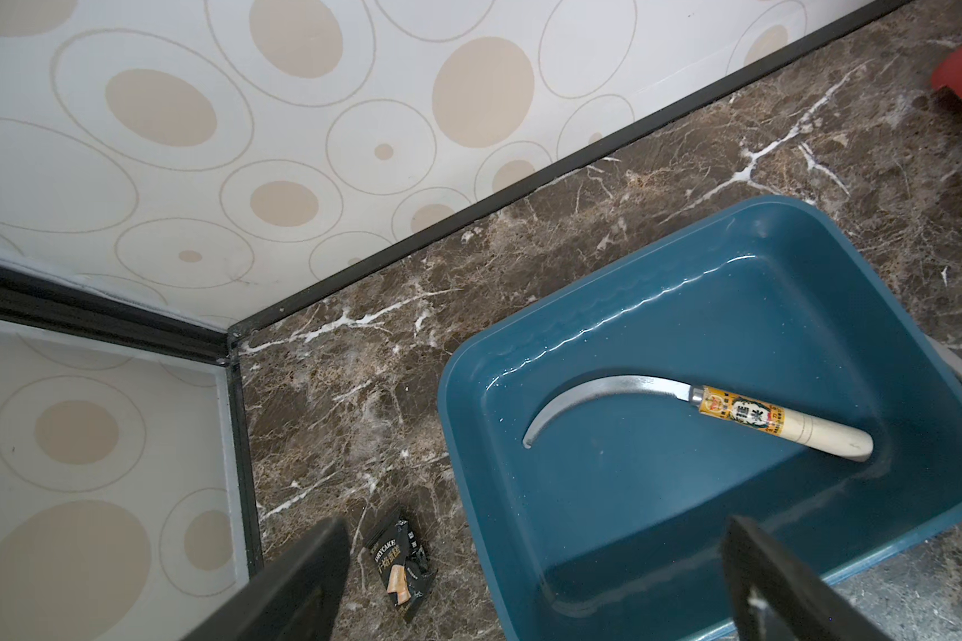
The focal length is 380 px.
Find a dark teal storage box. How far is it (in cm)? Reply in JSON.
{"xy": [732, 312], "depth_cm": 35.7}
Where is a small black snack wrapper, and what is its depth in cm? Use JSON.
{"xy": [400, 565], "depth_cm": 33.6}
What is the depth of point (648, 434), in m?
0.343
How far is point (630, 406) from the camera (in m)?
0.352
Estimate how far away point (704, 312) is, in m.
0.362
